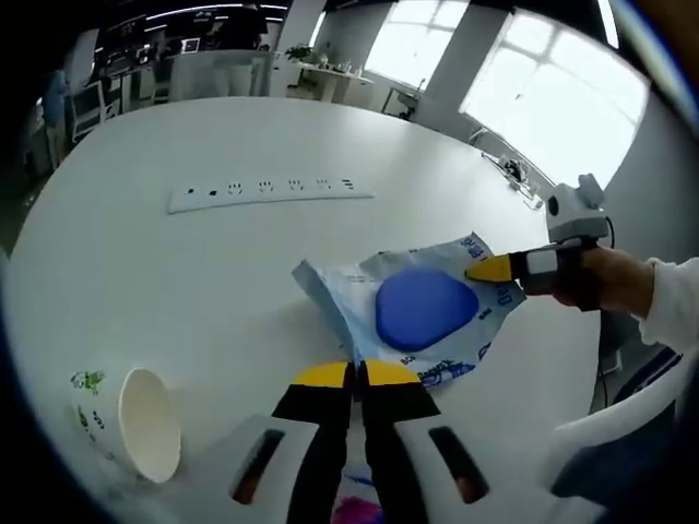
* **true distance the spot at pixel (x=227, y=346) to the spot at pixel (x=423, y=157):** 25 in
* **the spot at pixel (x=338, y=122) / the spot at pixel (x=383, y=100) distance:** 118 in
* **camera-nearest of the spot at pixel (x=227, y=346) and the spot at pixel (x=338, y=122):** the spot at pixel (x=227, y=346)
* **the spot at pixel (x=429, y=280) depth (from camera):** 8 in
